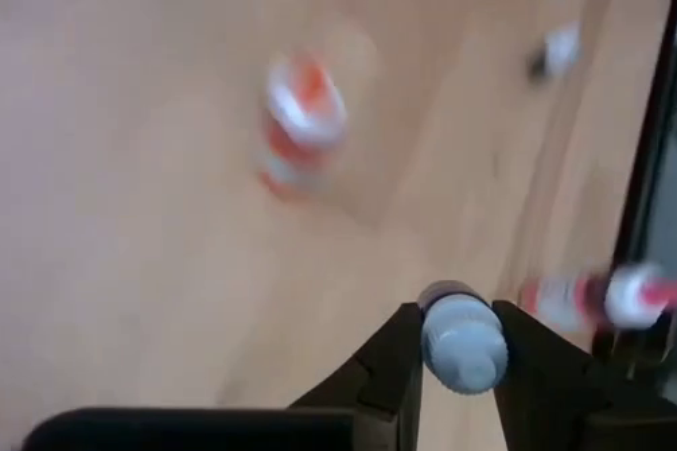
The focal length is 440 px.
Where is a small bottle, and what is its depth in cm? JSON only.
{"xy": [618, 300], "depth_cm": 24.0}
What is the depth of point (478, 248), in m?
0.314
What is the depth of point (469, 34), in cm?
34.4
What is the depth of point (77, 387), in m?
0.214
